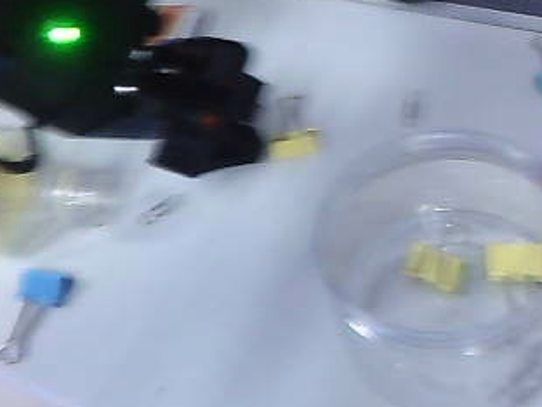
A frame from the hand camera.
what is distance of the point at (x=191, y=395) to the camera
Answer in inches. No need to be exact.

14 in, roughly.

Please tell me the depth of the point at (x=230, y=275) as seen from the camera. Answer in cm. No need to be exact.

Estimated at 39 cm.

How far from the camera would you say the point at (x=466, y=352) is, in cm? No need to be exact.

28 cm from the camera.

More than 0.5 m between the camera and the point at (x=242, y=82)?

No.

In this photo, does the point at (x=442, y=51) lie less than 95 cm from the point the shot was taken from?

Yes.

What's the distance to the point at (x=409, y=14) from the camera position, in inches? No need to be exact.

I'd say 19 in.

